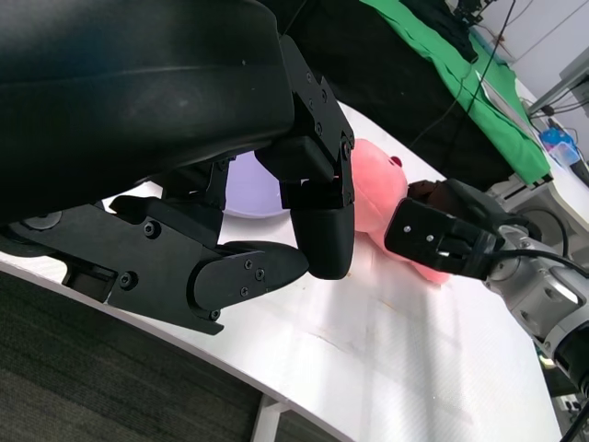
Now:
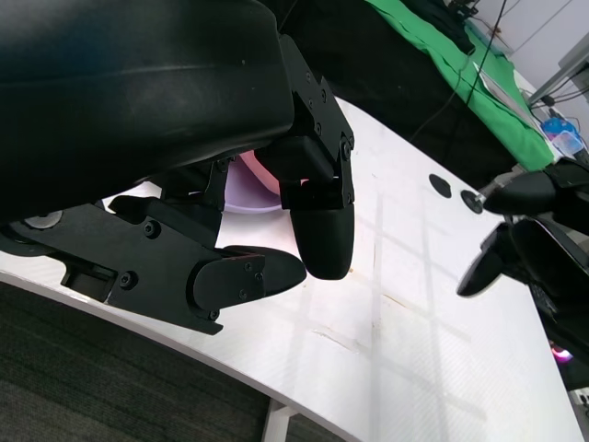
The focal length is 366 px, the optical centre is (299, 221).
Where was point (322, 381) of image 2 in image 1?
[317, 382]
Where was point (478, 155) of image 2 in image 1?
[476, 163]
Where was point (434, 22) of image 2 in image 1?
[439, 29]
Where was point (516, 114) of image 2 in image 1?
[515, 124]
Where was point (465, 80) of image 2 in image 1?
[466, 89]
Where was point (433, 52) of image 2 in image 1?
[437, 60]
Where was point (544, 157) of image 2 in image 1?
[540, 168]
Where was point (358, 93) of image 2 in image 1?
[361, 97]
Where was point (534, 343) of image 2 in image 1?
[522, 351]
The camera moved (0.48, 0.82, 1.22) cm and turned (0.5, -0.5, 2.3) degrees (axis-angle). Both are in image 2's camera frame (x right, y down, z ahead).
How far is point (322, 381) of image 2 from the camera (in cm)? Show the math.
Match in image 1: (317, 382)
Lens distortion: small
Corrected for the turn = (317, 382) rotated by (-0.5, 0.5, -2.3) degrees = (327, 385)
Shift in x = 327 − 322 = 5 px, too small to triangulate
Depth by eye ≈ 32.5 cm
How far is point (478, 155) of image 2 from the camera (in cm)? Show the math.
Match in image 1: (476, 163)
Lens distortion: small
Corrected for the turn = (476, 163) rotated by (-0.5, 0.5, -2.3) degrees = (477, 159)
Shift in y = 159 − 155 = 4 px, too small to triangulate
Depth by eye ≈ 101.5 cm
